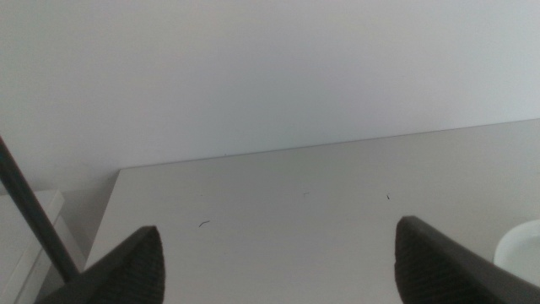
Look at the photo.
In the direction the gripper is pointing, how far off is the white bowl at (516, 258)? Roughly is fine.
10 inches
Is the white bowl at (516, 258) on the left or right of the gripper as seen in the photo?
right
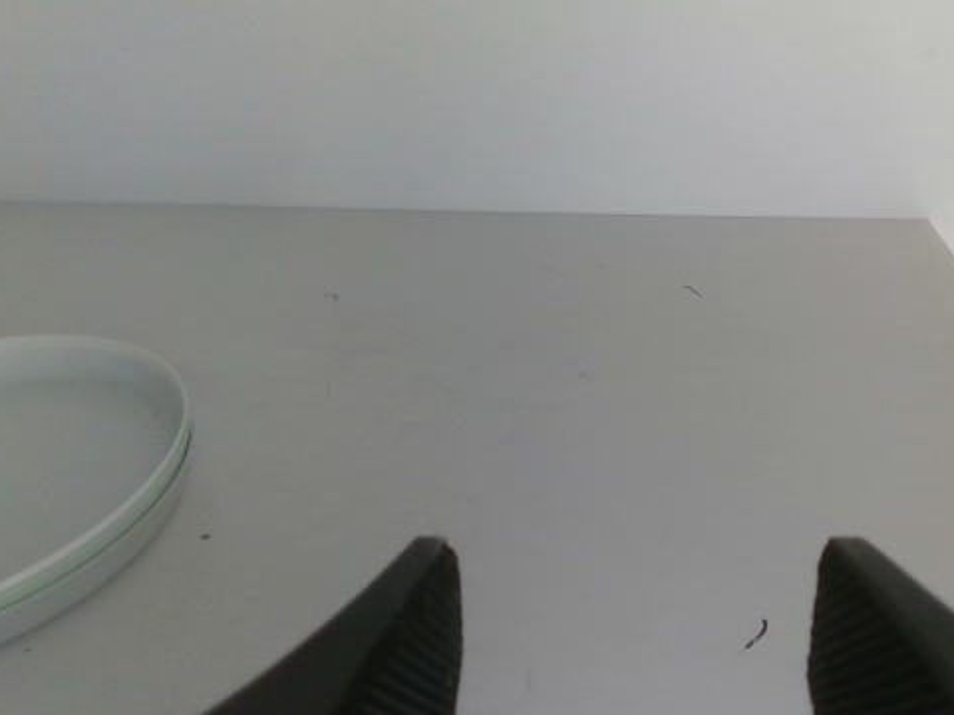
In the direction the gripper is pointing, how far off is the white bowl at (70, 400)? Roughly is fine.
12 inches
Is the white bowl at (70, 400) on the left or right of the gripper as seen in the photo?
left
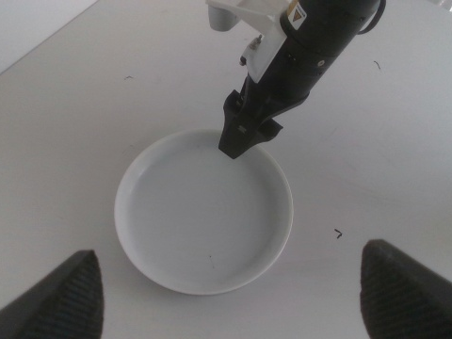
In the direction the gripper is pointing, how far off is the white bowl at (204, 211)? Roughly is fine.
13 inches
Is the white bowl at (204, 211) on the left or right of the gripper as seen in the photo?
left
